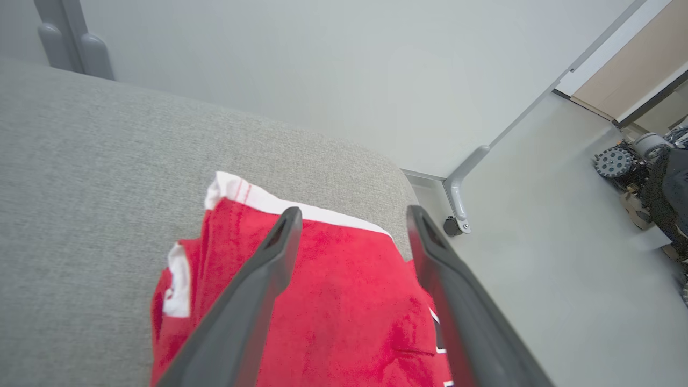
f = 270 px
> quick check: point (434, 161) or the toothed wheel at pixel (613, 162) closer to cam?
point (434, 161)
> Find the distance between the small dark caster at pixel (451, 226) and the camera. In centimetres, please.
roughly 92.9 centimetres
> Along the viewing direction, how far away is the tan panel at pixel (629, 70)? In centimetres, please.
roughly 256.6 centimetres
> Tell me the distance from the viewpoint to the wheeled machine at pixel (639, 162). In centimetres, please.
roughly 167.5 centimetres
> Which is the more distant of point (465, 330) and the smooth grey floor at pixel (537, 301)?
the smooth grey floor at pixel (537, 301)
